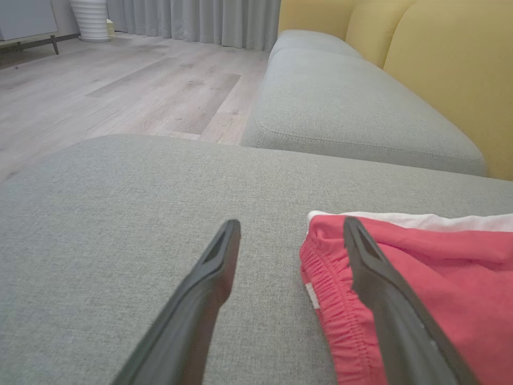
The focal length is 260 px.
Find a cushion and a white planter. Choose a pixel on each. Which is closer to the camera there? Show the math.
Cushion: pixel (336, 110), depth ≈ 59.7 cm
White planter: pixel (89, 14), depth ≈ 241.0 cm
Comparison: 59.7 < 241.0
Answer: cushion
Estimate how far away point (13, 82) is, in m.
1.429
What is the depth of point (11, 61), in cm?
174.6
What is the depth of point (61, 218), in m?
0.221
